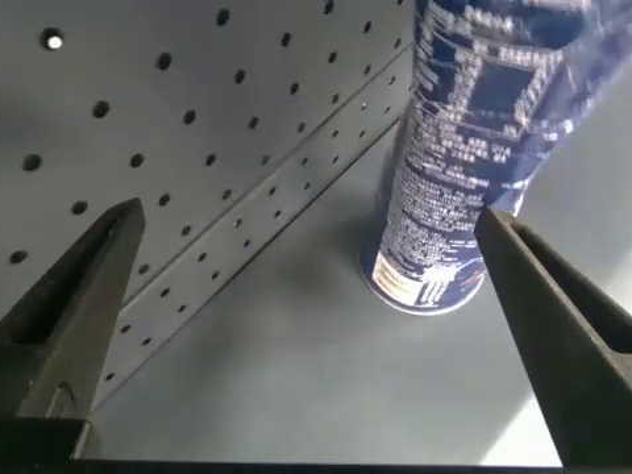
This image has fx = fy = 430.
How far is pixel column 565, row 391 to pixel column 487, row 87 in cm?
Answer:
7.1 cm.
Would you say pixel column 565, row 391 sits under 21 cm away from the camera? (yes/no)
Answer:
Yes.
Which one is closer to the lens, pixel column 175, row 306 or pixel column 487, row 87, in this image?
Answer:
Pixel column 487, row 87.
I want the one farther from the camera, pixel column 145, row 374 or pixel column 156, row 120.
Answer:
Pixel column 145, row 374.
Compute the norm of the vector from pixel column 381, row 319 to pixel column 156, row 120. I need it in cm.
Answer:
15.4 cm.
